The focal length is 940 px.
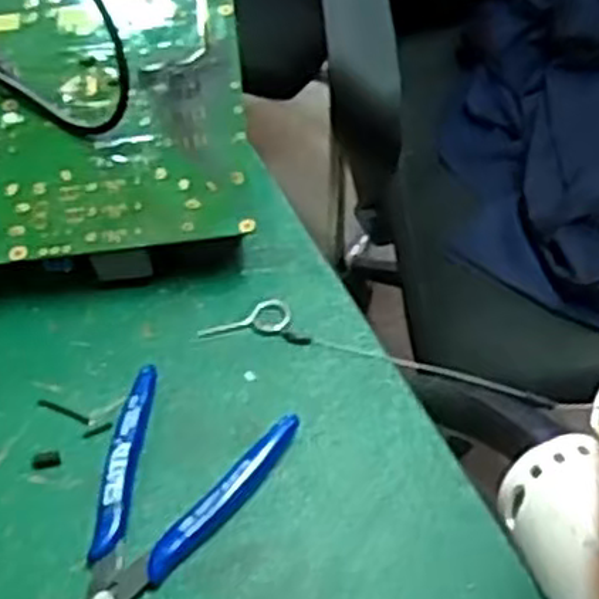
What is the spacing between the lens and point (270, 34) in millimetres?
1089

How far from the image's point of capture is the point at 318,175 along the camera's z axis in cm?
171.1

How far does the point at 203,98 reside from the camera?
1.652ft

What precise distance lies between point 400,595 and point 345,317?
141 mm

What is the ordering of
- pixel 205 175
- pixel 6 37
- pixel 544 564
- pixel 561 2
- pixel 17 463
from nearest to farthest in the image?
pixel 544 564, pixel 17 463, pixel 205 175, pixel 6 37, pixel 561 2

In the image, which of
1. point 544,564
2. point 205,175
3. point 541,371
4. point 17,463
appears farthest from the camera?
point 541,371

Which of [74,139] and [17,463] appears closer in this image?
[17,463]

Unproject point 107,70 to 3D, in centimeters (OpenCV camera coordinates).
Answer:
(-10.4, -12.4, 51.9)

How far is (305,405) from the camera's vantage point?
17.08 inches

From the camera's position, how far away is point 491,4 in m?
0.94

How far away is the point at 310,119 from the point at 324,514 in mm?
1316

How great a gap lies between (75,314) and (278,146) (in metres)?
1.23

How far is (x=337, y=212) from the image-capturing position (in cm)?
140.3

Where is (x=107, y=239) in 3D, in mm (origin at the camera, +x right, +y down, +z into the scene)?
(-91, -29, 455)

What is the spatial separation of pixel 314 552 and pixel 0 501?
0.457ft

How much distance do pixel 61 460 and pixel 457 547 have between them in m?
0.18

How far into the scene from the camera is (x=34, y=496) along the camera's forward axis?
1.371 feet

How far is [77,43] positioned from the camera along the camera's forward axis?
534mm

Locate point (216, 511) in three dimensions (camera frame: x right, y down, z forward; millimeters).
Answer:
(-34, 89, 394)

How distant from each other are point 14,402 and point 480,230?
53.5 cm

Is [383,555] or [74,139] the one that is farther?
[74,139]

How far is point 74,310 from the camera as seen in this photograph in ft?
1.55
